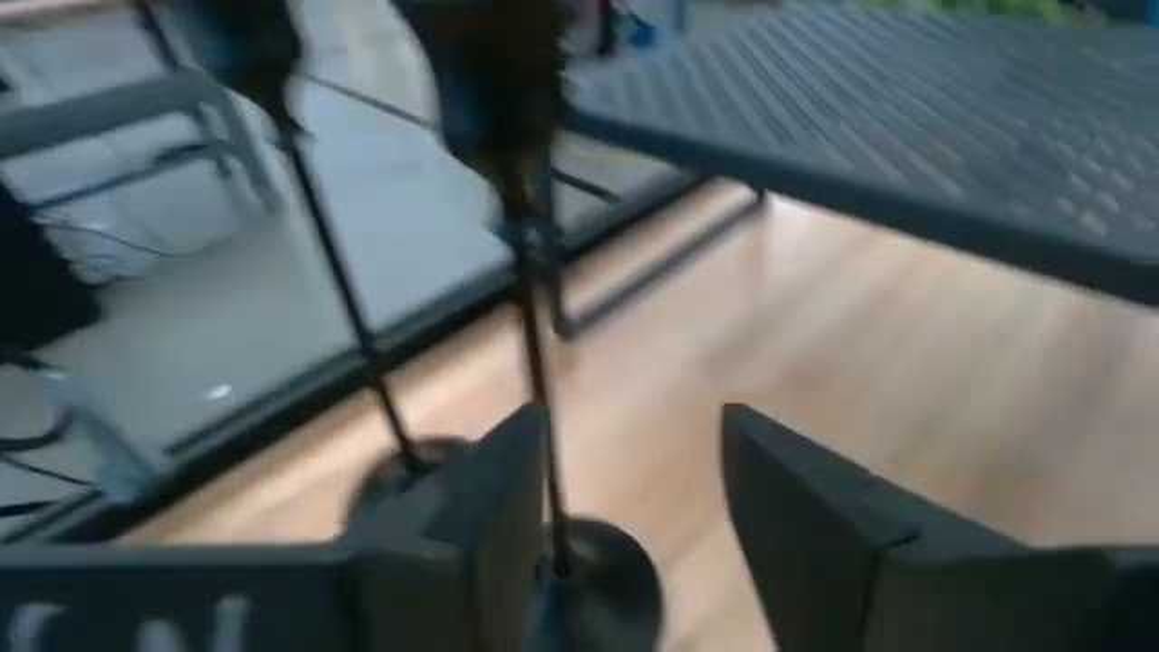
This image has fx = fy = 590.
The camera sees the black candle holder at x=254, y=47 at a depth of 13.2 cm.
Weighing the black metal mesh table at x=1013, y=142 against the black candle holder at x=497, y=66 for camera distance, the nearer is the black candle holder.
